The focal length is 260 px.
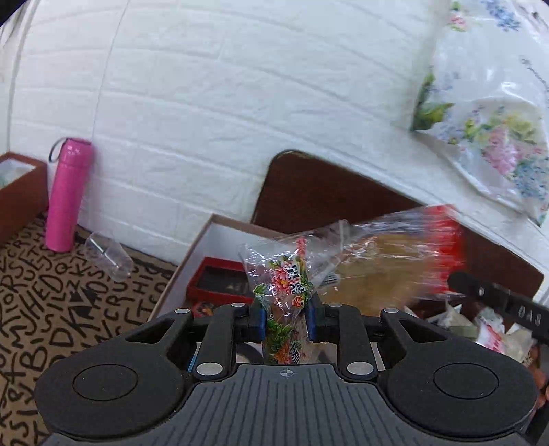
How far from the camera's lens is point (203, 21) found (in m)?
0.257

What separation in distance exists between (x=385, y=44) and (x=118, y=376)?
16.87 inches

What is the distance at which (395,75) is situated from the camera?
0.980ft

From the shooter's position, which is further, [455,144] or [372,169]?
[372,169]

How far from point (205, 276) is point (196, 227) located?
0.085 meters

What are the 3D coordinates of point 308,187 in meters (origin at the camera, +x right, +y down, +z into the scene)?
(0.035, -0.067, 0.369)

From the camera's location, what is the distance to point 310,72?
0.302 metres

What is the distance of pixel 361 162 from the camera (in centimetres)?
36.5

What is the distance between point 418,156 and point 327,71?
19.3 centimetres

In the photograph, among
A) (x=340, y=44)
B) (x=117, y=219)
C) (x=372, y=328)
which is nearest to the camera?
(x=372, y=328)

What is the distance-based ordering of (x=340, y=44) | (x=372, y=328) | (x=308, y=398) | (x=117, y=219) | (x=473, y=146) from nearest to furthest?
(x=308, y=398) → (x=372, y=328) → (x=340, y=44) → (x=473, y=146) → (x=117, y=219)

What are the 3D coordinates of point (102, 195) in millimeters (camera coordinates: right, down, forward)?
(-334, -69, 378)

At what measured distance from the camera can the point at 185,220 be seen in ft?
1.333

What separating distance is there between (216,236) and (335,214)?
18.9 cm

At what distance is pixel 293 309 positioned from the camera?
0.394 ft

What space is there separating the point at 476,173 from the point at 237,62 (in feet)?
1.397

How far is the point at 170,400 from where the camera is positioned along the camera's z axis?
1.79 inches

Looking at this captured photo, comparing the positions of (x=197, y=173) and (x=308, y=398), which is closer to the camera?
(x=308, y=398)

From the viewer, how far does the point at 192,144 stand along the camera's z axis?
34.8 cm

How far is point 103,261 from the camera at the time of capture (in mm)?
336

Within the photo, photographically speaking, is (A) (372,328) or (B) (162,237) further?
(B) (162,237)

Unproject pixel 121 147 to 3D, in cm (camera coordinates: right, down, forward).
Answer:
(-26.7, -14.0, 34.1)

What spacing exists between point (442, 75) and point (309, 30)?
19.5 cm
